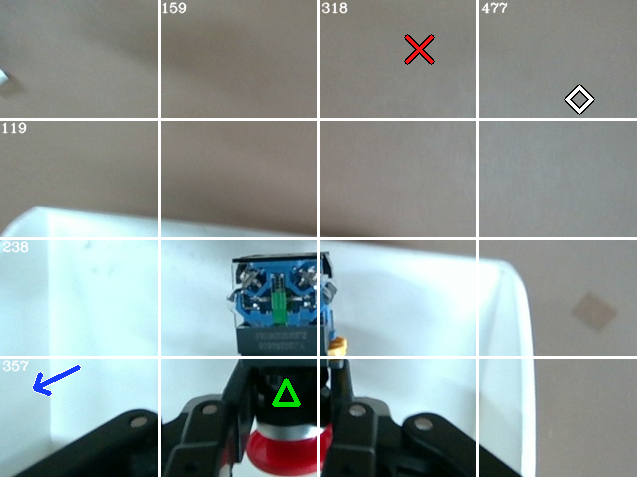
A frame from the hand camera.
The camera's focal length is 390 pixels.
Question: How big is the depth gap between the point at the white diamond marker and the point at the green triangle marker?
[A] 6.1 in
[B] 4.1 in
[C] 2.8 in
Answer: [A] 6.1 in

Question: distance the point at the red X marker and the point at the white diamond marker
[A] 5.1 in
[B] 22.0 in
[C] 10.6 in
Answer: [A] 5.1 in

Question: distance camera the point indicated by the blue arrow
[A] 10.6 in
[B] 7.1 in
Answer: [A] 10.6 in

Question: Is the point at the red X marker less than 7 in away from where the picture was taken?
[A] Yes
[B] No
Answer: [B] No

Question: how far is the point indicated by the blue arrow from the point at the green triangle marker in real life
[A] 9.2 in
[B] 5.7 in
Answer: [A] 9.2 in

